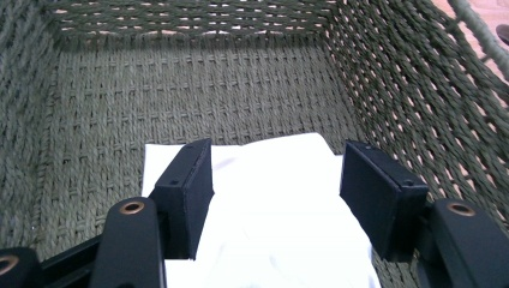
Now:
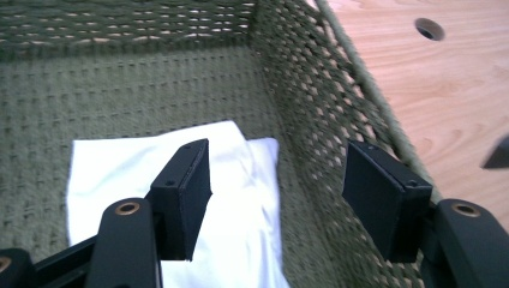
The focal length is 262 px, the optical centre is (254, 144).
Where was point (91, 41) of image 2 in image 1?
[158, 33]
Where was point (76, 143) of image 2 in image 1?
[147, 147]
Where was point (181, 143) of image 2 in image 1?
[266, 156]
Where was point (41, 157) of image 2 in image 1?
[110, 160]
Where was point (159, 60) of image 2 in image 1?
[228, 58]
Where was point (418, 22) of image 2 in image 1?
[498, 29]
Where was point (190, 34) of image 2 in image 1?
[261, 31]
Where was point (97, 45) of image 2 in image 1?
[164, 37]
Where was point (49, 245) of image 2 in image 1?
hidden
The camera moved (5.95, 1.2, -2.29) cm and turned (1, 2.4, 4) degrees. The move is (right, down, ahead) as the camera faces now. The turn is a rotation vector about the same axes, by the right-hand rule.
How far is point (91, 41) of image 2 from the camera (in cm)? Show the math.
Same point in image 1: (158, 33)
Lens distortion: small
Without the rotation = (158, 33) rotated by (-1, -2.4, -4) degrees = (139, 44)
Parallax in x = 139 - 91 = 48 px
Pixels from centre = 139 - 254 = -115 px
Depth = (focal length × move right - pixels from centre × move ahead) / parallax = (262 × 5.95 - (-115) × (-2.29)) / 48 = (1558.9 - 263.35) / 48 = 1295.55 / 48 = 27.0 cm
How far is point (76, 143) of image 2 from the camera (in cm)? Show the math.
Same point in image 1: (147, 147)
Lens distortion: small
Without the rotation = (147, 147) rotated by (-1, -2.4, -4) degrees = (135, 160)
Parallax in x = 135 - 76 = 59 px
Pixels from centre = 135 - 254 = -119 px
Depth = (focal length × move right - pixels from centre × move ahead) / parallax = (262 × 5.95 - (-119) × (-2.29)) / 59 = (1558.9 - 272.51) / 59 = 1286.39 / 59 = 21.8 cm
